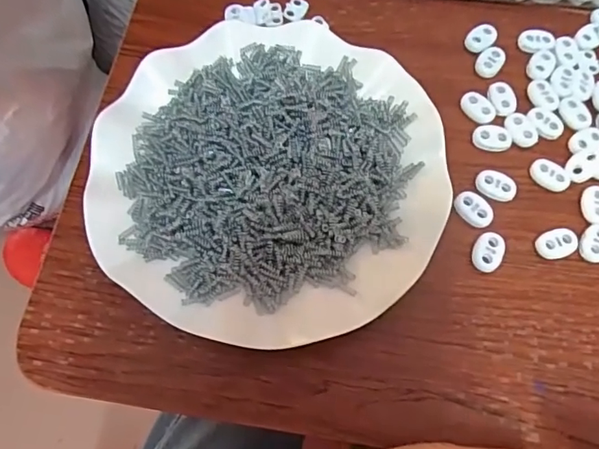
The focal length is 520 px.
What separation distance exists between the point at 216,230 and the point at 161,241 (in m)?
0.028

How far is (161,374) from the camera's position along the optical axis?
0.848 ft

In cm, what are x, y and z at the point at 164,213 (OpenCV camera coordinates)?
(-6.9, -0.6, 26.5)

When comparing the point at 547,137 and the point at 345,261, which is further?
the point at 547,137

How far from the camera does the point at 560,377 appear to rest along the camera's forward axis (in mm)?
261

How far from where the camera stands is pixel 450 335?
266 millimetres

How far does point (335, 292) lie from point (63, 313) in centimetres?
14.2

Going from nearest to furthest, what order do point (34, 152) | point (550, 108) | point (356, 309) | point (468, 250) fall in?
point (356, 309)
point (468, 250)
point (550, 108)
point (34, 152)

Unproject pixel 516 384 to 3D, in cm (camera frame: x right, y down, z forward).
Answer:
(10.9, 8.0, 25.9)

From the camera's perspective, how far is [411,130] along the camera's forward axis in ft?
0.938

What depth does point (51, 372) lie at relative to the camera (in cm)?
25.6

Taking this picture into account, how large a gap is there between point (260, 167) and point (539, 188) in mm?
161

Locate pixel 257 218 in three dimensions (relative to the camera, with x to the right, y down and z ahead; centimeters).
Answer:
(-2.2, -0.3, 26.9)

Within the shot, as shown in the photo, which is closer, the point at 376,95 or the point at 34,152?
the point at 376,95

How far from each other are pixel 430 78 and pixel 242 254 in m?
0.166

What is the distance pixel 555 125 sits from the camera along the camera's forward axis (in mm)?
307

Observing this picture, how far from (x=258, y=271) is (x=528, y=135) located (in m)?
0.179

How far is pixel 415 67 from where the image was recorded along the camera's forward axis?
0.327 m

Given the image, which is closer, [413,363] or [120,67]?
[413,363]

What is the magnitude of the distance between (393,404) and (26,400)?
936 mm

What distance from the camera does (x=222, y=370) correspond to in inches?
10.19

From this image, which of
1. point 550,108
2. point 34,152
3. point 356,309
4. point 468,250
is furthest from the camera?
point 34,152

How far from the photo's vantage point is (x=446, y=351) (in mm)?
263
